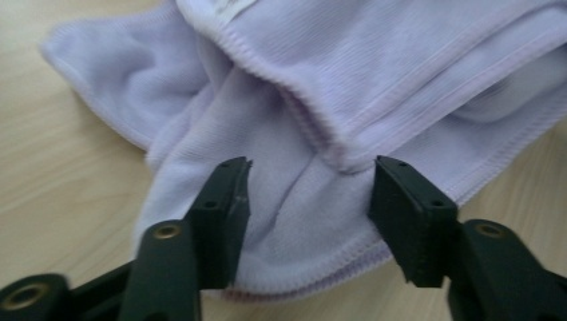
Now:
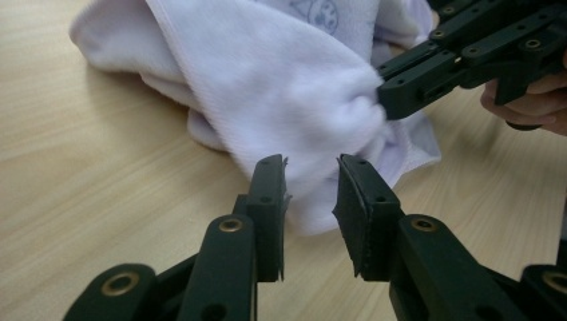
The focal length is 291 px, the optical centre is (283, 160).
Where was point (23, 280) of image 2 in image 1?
out of view
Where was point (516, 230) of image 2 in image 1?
out of view
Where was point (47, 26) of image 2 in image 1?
out of view
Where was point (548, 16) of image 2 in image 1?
out of view
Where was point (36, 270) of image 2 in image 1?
out of view
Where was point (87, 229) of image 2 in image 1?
out of view
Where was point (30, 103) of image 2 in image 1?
out of view
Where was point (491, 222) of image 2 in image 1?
out of view
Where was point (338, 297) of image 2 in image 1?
out of view
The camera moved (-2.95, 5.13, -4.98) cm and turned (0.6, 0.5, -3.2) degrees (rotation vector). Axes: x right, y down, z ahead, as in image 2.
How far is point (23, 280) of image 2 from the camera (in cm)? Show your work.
Match in image 1: out of view, so can't triangulate
Depth by eye ~ 11.9 cm
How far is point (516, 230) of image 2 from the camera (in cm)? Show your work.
Match in image 1: out of view, so can't triangulate
Depth by eye ~ 20.3 cm
